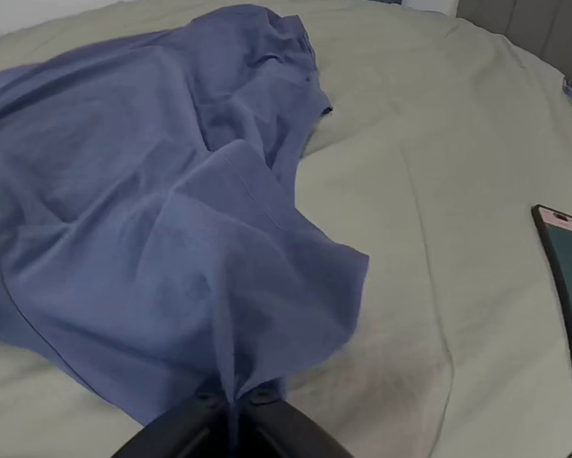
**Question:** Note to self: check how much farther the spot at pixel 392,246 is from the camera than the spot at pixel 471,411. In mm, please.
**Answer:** 61 mm

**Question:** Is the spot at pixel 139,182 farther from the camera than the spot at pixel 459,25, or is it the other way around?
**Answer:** the spot at pixel 459,25

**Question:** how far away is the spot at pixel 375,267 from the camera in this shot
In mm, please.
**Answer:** 184 mm

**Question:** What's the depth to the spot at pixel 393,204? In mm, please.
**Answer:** 217 mm

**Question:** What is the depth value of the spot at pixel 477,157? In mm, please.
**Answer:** 268 mm

